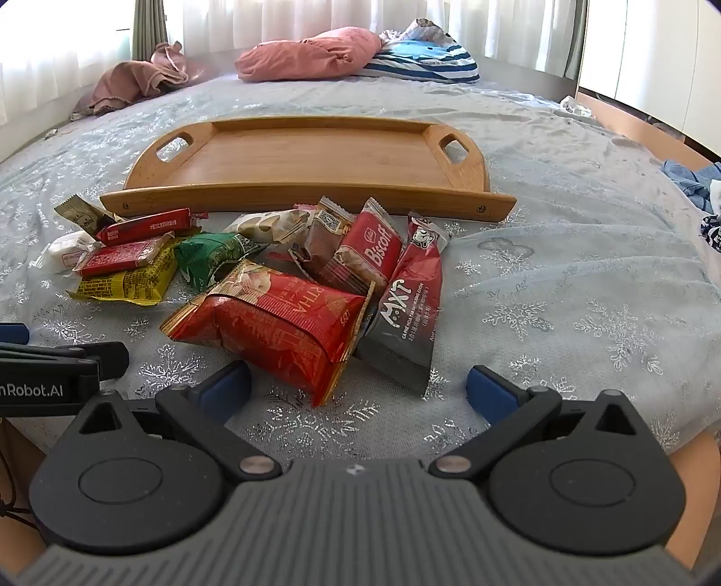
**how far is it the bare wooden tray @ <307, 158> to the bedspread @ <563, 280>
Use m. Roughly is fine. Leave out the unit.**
0.27

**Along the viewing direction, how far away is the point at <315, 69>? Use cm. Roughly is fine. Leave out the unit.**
95

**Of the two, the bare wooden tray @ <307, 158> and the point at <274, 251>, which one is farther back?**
bare wooden tray @ <307, 158>

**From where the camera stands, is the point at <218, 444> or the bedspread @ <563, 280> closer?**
point at <218, 444>

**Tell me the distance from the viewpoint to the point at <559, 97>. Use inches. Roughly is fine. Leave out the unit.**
54

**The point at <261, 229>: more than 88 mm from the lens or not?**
yes

